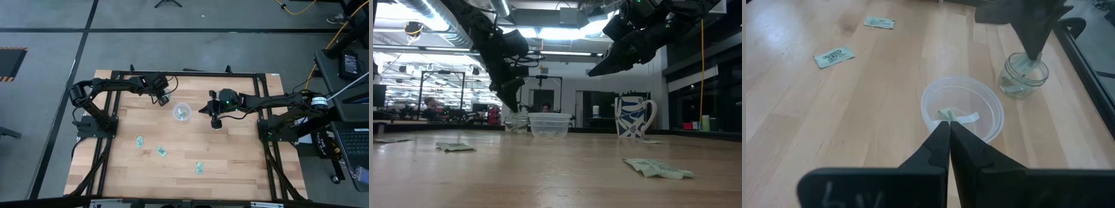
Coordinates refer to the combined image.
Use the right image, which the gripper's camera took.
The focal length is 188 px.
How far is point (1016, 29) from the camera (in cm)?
29.3
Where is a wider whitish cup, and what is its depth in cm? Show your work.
Location: (991, 107)
Edges: (920, 100), (1003, 114)
Size in the image = √((1003 - 920)² + (114 - 100)²) = 84 px
Actual size ≈ 10.8 cm
Depth = focal length · actual size / size in the image = 188 · 10.8 / 84 = 24.2 cm
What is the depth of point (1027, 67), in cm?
31.0
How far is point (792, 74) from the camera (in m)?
0.295
